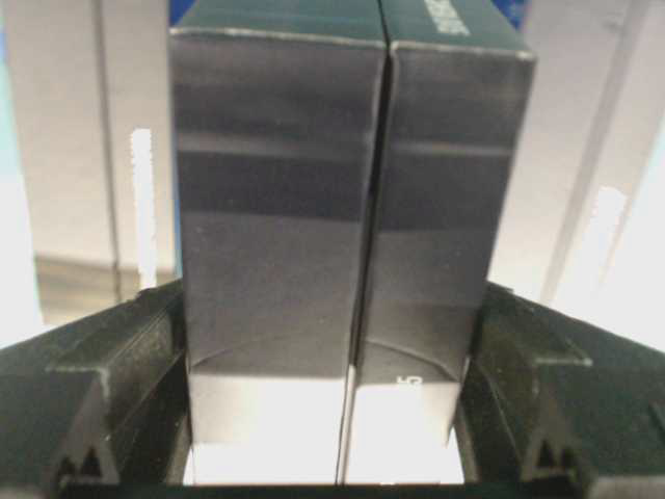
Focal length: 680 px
Please compare the surface at (613, 35) and the surface at (117, 230) and say which is nearer to the camera.
=> the surface at (613, 35)
Please compare the surface at (549, 101) and the surface at (627, 385) and say which is nearer to the camera.
=> the surface at (627, 385)
Please compare the surface at (398, 157) and the surface at (91, 173) and say which is nearer to the camera.
=> the surface at (398, 157)
Estimate the distance from the camera to the surface at (55, 167). [cm] Round it.
=> approximately 22 cm
If you stretched a string from the surface at (91, 173) straight to the surface at (117, 230), how long would it be in cm? Round it.
=> approximately 2 cm
